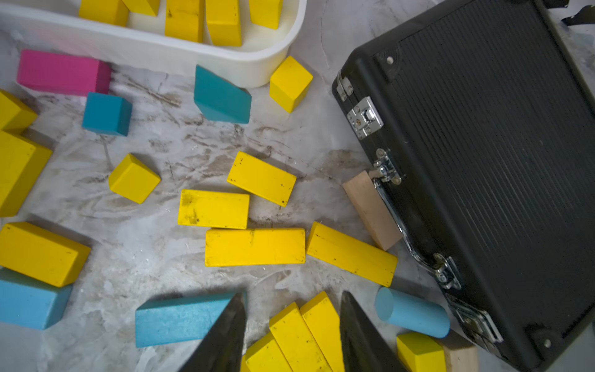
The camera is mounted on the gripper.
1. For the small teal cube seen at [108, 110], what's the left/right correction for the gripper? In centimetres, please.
The left/right gap between the gripper fingers and the small teal cube seen at [108, 110] measures 16.3 cm left.
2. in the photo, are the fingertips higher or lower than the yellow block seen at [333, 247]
The fingertips are lower in the photo.
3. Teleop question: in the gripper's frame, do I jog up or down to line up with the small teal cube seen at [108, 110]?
In the gripper frame, the vertical direction toward the small teal cube seen at [108, 110] is up.
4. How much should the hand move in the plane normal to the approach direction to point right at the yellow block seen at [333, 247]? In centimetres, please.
To line the gripper up with the yellow block seen at [333, 247] in its own frame, it should move 3.8 cm right and 5.2 cm down.
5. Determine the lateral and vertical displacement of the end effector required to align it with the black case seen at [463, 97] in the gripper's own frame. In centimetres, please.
The sideways and vertical offset from the gripper's axis to the black case seen at [463, 97] is 14.5 cm right and 7.1 cm up.
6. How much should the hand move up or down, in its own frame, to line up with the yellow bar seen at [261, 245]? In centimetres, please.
In the gripper frame, the vertical correction needed to align with the yellow bar seen at [261, 245] is 4.5 cm down.
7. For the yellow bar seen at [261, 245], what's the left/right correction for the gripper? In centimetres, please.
The left/right gap between the gripper fingers and the yellow bar seen at [261, 245] measures 3.0 cm left.
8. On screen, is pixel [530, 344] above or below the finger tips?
Pixel [530, 344] appears below the finger tips in the picture.
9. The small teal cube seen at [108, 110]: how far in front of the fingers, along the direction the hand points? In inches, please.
For the fingertips to be even with the small teal cube seen at [108, 110], the arm must advance 5.0 in.
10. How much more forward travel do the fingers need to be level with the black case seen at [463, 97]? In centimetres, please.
The approach depth from the fingertips to the black case seen at [463, 97] is about 13.0 cm.
